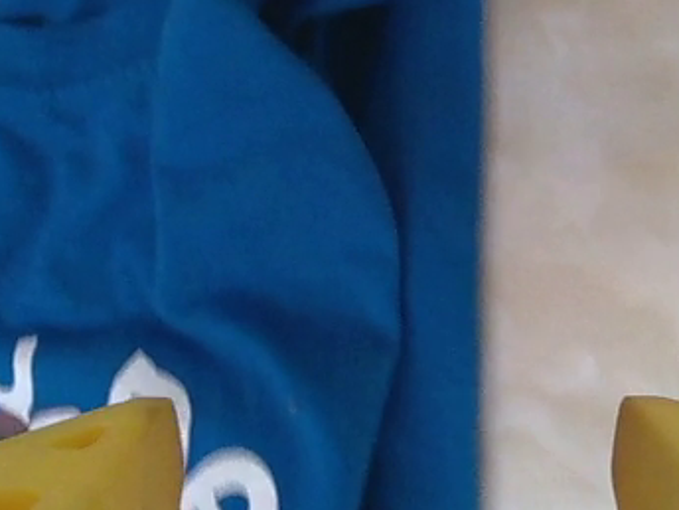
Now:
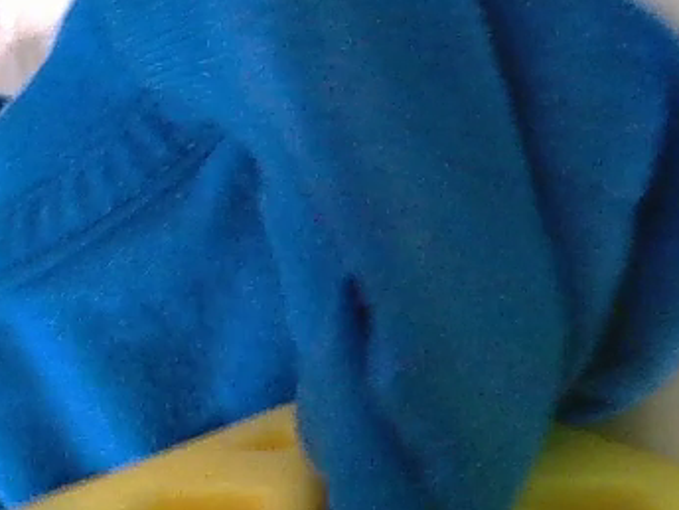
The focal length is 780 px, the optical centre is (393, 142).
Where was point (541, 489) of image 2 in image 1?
on the gripper
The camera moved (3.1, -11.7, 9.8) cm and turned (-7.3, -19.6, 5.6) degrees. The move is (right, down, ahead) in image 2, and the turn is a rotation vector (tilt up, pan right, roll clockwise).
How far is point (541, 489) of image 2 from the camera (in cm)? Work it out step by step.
In image 1: it moves with the camera, so can't triangulate
Depth by eye ≈ 7.0 cm
